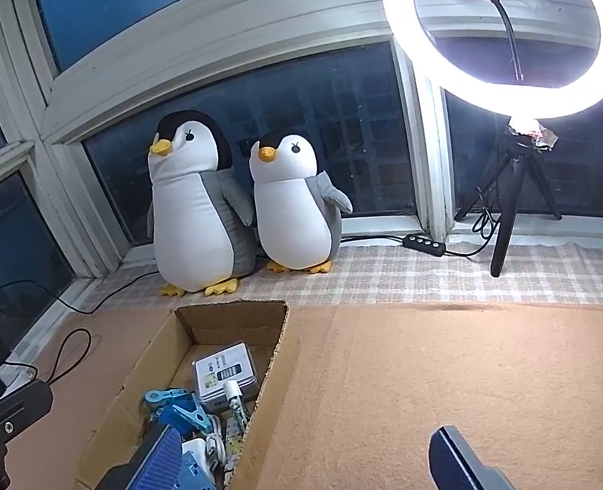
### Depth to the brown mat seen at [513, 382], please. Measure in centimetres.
30.8 cm

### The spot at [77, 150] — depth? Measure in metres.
0.691 m

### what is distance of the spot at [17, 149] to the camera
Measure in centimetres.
58.8 cm

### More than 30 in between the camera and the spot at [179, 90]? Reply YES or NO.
NO

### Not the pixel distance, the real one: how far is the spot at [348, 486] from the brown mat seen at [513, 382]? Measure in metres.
0.193 m

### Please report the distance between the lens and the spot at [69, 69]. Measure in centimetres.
55.4 cm

